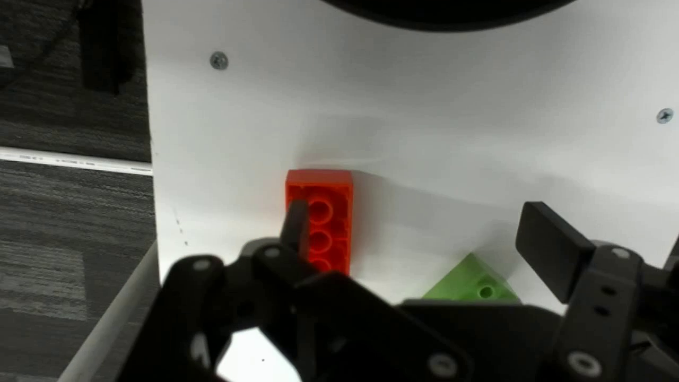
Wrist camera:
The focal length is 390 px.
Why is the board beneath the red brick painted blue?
The board beneath the red brick is white, not blue.

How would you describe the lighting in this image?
Uneven, with soft shadows on the board.

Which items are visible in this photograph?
The photograph shows a red brick, a green block, a white board with screws, a black gripper, part of a dark curved object and a dark floor.

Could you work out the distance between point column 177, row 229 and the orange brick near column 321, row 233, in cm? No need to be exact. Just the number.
9

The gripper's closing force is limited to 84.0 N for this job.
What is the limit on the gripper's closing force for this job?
The gripper's closing force is limited to 84.0 N.

